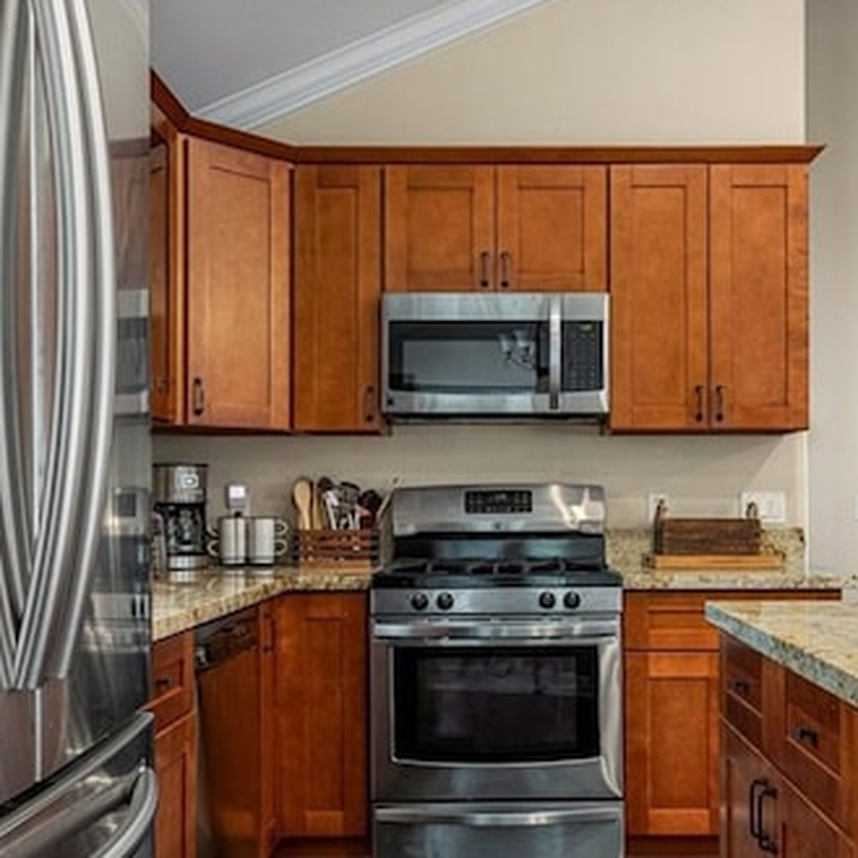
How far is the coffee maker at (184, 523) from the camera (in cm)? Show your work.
Opposite edges: (178, 462), (182, 570)
Actual size: about 38.4 cm
Size in the image = sqrt((182 - 178)^2 + (570 - 462)^2) = 108 px
Focal length: about 880 px
Distance = focal length * actual size / size in the image = 880 * 38.4 / 108 = 312.9 cm
